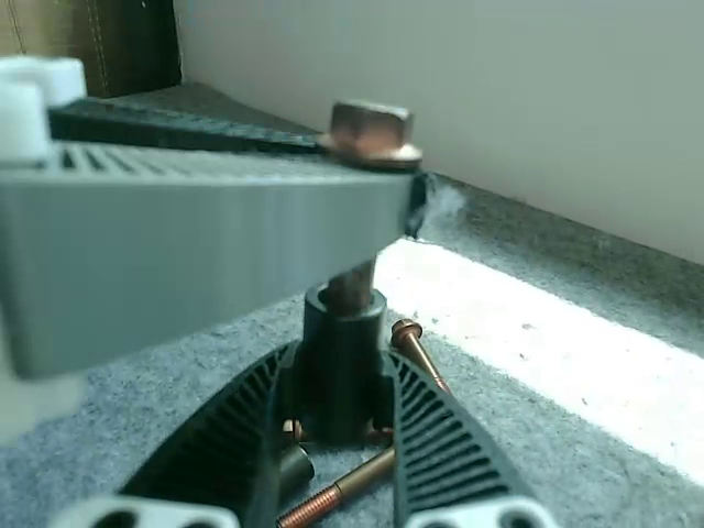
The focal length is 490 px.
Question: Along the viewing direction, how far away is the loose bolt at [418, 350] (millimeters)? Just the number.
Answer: 292

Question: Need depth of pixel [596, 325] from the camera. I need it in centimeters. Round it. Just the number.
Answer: 34

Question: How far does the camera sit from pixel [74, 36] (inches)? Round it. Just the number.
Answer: 25

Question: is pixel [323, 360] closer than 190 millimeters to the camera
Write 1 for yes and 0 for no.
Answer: 1

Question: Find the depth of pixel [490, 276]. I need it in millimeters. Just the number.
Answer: 379

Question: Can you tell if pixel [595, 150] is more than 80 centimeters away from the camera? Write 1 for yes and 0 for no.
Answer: 0

